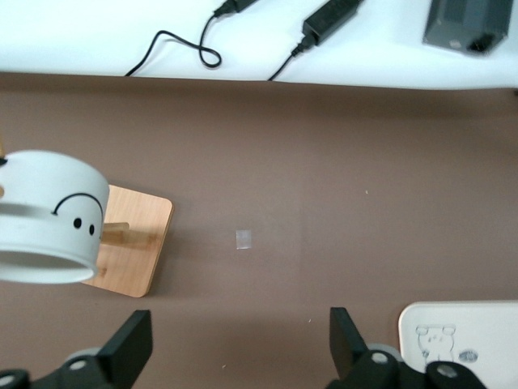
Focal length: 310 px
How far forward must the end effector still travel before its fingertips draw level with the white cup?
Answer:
75 mm
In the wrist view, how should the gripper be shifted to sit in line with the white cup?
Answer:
left by 146 mm and up by 54 mm
